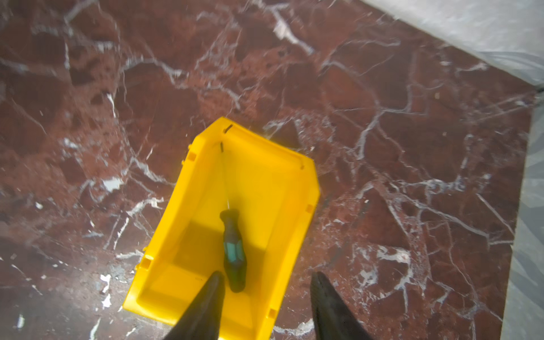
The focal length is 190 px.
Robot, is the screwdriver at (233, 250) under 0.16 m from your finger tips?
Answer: yes
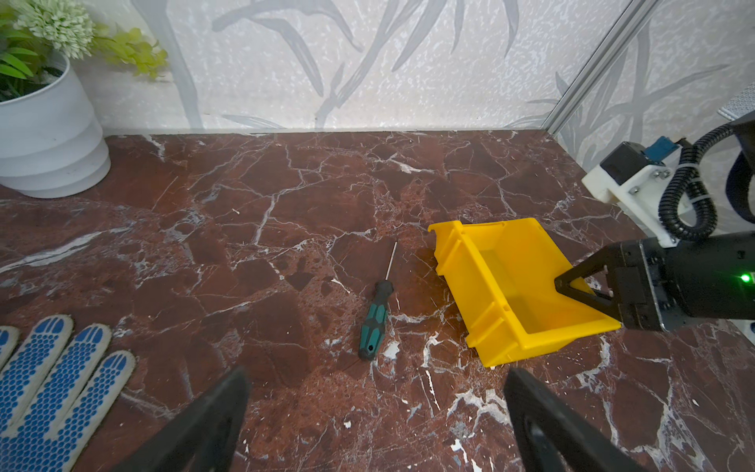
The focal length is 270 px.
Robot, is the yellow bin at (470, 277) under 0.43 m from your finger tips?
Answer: yes
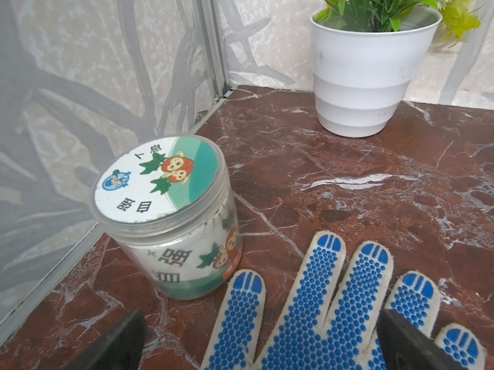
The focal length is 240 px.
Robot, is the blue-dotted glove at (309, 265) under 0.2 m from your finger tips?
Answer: yes
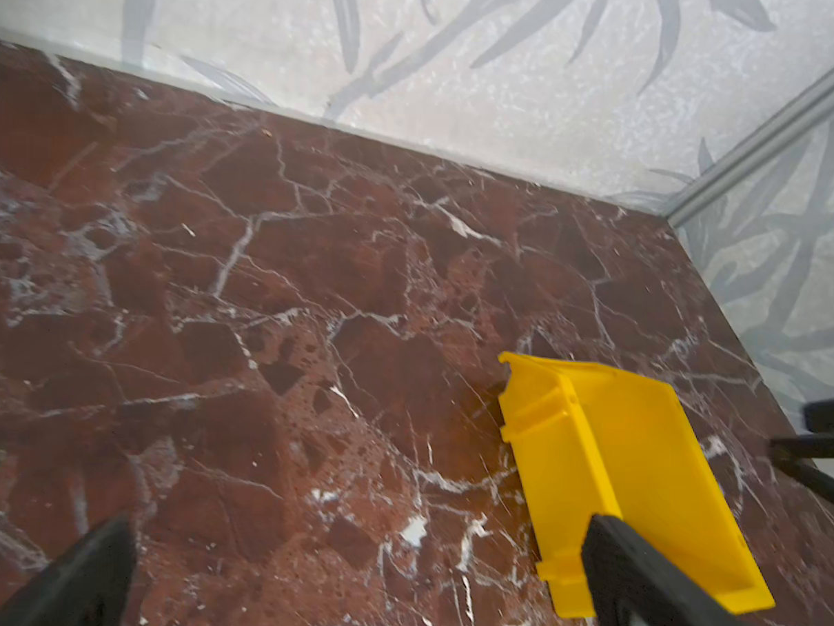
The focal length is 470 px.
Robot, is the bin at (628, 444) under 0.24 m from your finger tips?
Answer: no
